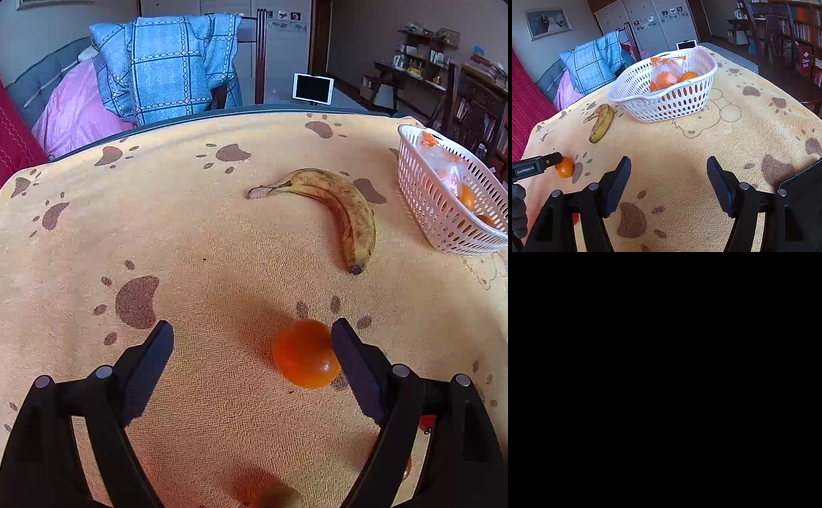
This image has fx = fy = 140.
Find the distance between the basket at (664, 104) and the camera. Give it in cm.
18
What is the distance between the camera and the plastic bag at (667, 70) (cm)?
25
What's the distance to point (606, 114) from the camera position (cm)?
26
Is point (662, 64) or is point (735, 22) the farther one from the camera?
point (735, 22)
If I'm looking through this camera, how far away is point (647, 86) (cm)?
30
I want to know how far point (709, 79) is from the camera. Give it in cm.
16
